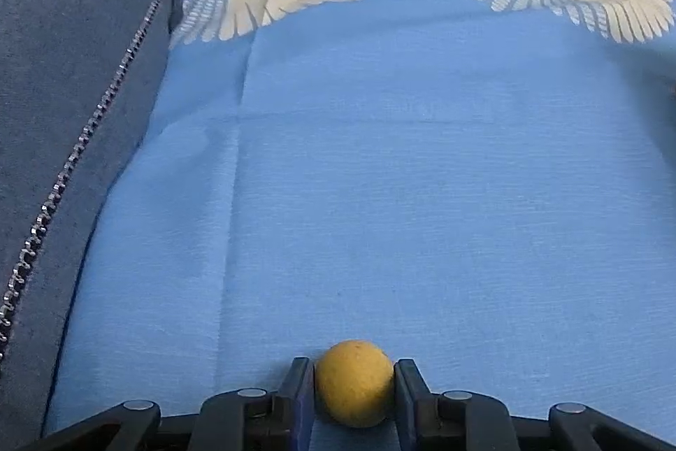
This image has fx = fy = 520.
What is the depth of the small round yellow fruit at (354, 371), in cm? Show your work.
Real size ≈ 2.6 cm
Edges: (354, 340), (354, 427)
Size in pixels = 427 - 340 = 87 px
Depth = focal length · real size / size in pixels = 520 · 2.6 / 87 = 15.5 cm
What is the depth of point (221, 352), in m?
0.184
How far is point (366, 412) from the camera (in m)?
0.139
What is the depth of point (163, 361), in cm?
18.1
